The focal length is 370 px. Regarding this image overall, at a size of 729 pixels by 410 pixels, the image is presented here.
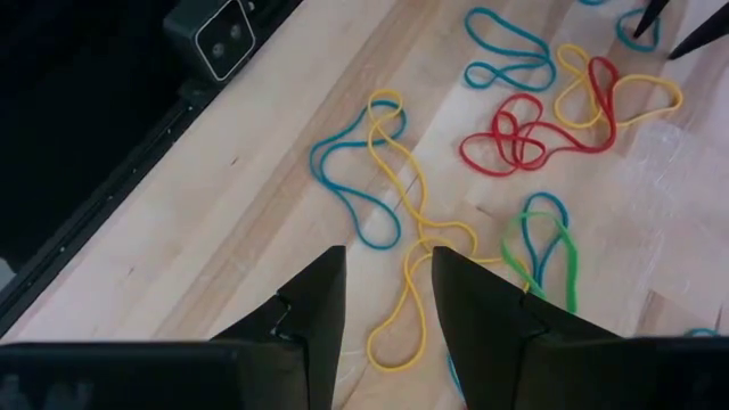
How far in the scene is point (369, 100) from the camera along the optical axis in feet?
0.885

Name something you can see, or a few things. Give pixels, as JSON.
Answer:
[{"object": "long yellow band", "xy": [412, 246]}]

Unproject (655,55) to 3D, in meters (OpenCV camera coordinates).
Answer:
(0.236, -0.119, 0.296)

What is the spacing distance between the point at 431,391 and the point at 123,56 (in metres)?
0.312

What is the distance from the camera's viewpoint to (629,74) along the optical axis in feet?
0.947

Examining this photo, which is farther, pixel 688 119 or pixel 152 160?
pixel 688 119

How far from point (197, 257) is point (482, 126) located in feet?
0.696

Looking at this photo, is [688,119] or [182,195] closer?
[182,195]

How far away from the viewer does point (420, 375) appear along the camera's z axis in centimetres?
21.4

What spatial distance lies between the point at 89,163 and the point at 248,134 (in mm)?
106

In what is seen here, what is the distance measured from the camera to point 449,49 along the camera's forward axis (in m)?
0.288

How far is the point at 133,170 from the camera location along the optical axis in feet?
0.806

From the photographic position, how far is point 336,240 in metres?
0.237

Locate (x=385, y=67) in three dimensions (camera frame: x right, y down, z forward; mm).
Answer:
(17, -102, 280)

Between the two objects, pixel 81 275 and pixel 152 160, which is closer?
pixel 81 275

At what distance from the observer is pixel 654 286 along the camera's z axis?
0.775 ft

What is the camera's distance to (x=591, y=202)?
0.829ft

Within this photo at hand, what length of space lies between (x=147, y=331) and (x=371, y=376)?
0.437ft
